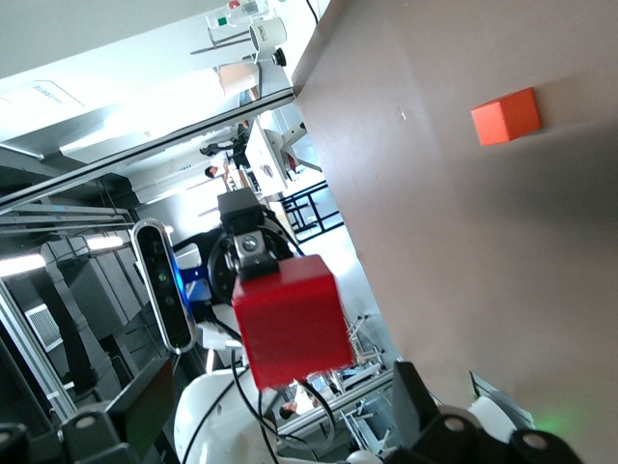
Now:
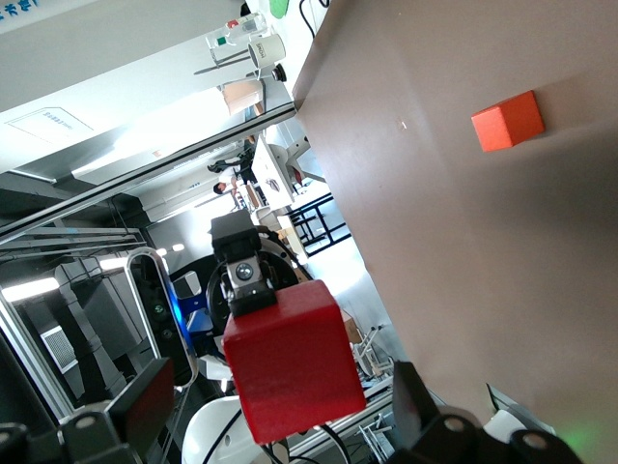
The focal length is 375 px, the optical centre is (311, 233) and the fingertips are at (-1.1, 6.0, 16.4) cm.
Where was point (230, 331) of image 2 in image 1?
[238, 293]
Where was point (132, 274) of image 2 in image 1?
[139, 243]
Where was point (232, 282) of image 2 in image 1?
[238, 252]
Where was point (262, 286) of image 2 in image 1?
[265, 257]
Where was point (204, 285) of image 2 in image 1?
[205, 257]
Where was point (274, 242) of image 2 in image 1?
[272, 220]
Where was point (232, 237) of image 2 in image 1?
[238, 212]
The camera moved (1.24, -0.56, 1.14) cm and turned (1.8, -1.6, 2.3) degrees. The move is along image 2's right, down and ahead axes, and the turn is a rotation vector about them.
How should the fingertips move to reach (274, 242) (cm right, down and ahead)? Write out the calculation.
Same point in image 1: (272, 220)
Lens distortion: small
Corrected for the turn = (272, 220) rotated by (-1.8, 1.6, -2.3) degrees = (282, 233)
Parallax in y = 233 - 242 = -9 px, too small to triangulate
Depth ≈ 35.4 cm
Right of the camera = (x - centre x) × depth / focal length = (274 - 311) × 35.4 / 375 = -3.5 cm
Down from the camera = (y - centre y) × depth / focal length = (242 - 233) × 35.4 / 375 = 0.8 cm
Offset = (right, down, depth) - fingertips = (-3.5, 0.8, 35.4) - (-1.1, 6.0, 16.4) = (-2.4, -5.2, 19.0) cm
If I closed now, would that point be between the fingertips? no
